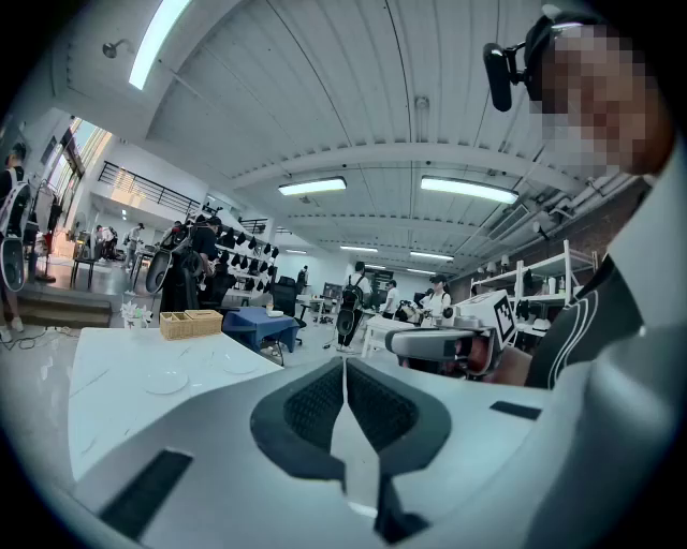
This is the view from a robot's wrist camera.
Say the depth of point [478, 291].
3.28 m
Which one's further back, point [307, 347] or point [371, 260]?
Point [371, 260]
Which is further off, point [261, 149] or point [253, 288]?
Point [253, 288]
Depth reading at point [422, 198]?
2.59 m
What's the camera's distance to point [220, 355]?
0.54 m
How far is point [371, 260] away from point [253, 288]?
3.60 m
